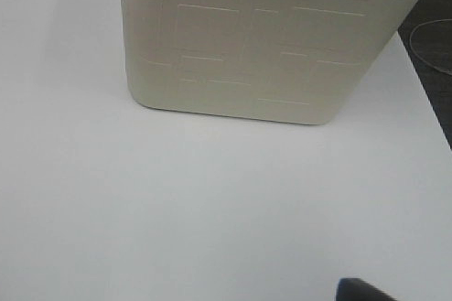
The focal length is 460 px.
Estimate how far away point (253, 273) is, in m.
0.33
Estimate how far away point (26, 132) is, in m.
0.41
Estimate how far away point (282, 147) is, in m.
0.41
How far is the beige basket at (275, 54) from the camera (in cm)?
35.3
